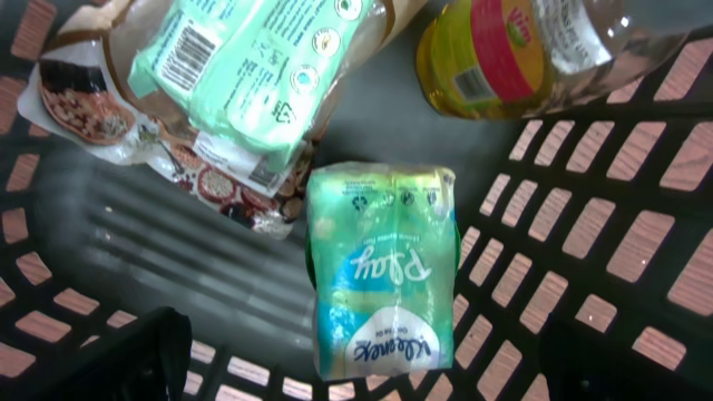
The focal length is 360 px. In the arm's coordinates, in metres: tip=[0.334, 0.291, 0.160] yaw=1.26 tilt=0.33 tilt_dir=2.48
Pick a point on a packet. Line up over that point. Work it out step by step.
Packet: at (380, 205)
Spot straight below the gripper: (345, 289)
Offset right in the picture ≈ 0.012 m
Offset up in the picture ≈ 0.029 m
Picture right, in the arm's axes = (cos(yaw), sin(yaw)) = (cos(1.26), sin(1.26)) = (0.306, 0.952)
Picture up, in the arm's axes = (-sin(yaw), cos(yaw)) = (-0.952, 0.306)
Move = offset right · picture right + offset up · picture up = 0.012 · (0.306, 0.952) + 0.029 · (-0.952, 0.306) = (-0.024, 0.020) m
New position = tip + move = (0.334, 0.291) + (-0.024, 0.020) = (0.310, 0.311) m
Distance to move = √((-0.024)² + 0.020²) = 0.031 m
Lined up already (within 0.02 m)? 0.031 ≥ 0.02, so no
